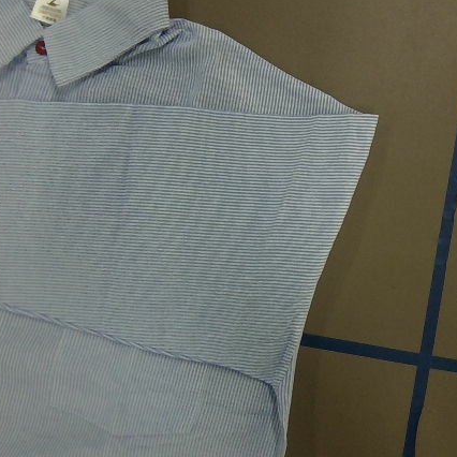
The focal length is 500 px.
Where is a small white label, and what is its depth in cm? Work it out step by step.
Position in the image: (50, 6)
Endpoints: (35, 5), (66, 12)
Size in the image = sqrt((66 - 35)^2 + (12 - 5)^2) = 32 px
Physical size: about 2.6 cm
Distance from the camera = focal length * physical size / size in the image = 500 * 2.6 / 32 = 40.6 cm
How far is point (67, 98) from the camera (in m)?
0.40
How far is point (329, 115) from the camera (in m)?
0.40
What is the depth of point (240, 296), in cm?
38.4
